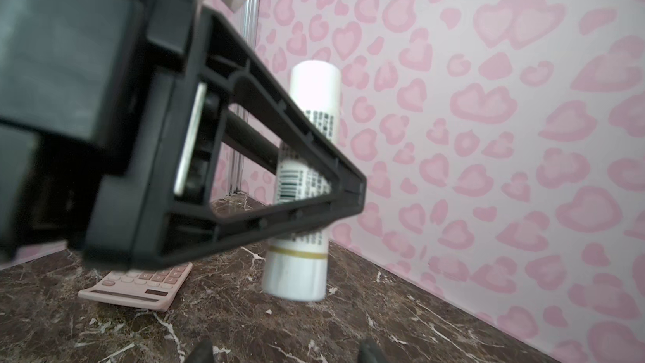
Give the pixel coordinates of the pink calculator. <140, 286>
